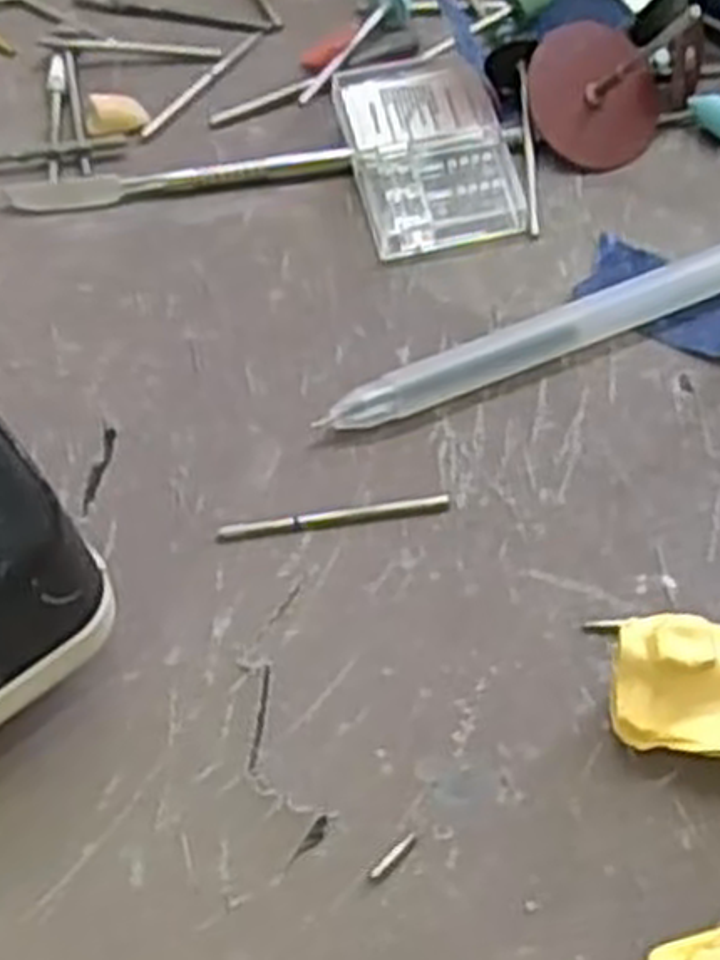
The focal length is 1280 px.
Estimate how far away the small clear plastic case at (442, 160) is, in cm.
28.4
